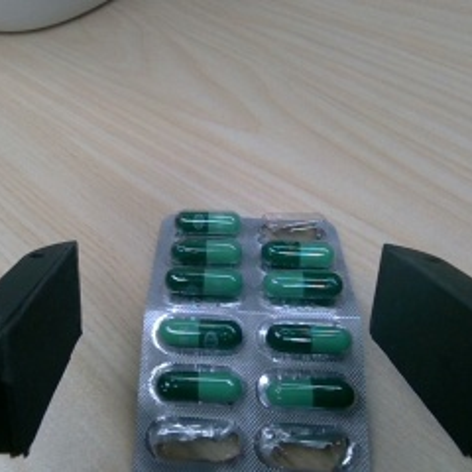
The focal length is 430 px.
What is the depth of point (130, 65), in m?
0.188
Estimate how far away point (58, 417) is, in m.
0.112
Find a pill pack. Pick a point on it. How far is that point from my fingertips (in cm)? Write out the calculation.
Where the fingertips would meet: pixel (218, 260), depth: about 11.2 cm
Pill pack: pixel (252, 398), depth: about 10.6 cm
Forward = object depth - fingertip depth = 10.6 - 11.2 = -0.6 cm
Right of the fingertips: about 0.8 cm
Down from the fingertips: about 3.4 cm
Total distance = sqrt(forward^2 + right^2 + down^2) = sqrt((-0.6)^2 + 0.8^2 + 3.4^2) = 3.5 cm
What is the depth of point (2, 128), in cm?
17.0
